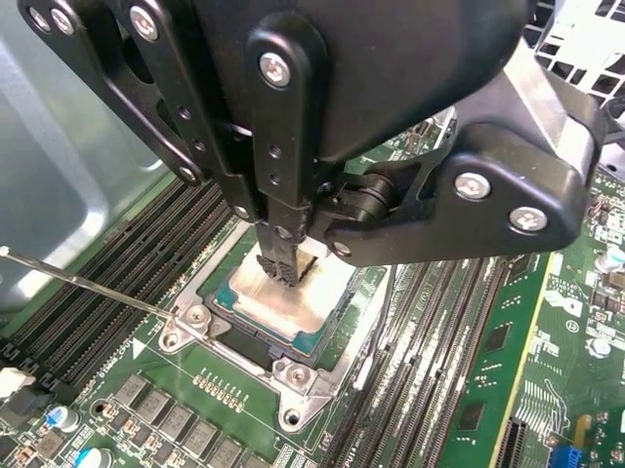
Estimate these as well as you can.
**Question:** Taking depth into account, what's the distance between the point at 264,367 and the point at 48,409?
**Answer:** around 7.5 centimetres

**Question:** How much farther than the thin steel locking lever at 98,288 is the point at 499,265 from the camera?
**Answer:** around 5.3 centimetres

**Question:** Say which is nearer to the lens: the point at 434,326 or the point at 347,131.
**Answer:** the point at 347,131

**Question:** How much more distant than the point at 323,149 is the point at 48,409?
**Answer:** around 5.0 centimetres

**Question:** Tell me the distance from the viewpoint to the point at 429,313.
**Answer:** around 15.8 centimetres

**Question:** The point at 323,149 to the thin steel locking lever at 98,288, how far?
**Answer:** around 8.1 centimetres

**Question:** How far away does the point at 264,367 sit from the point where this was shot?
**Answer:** around 14.4 centimetres

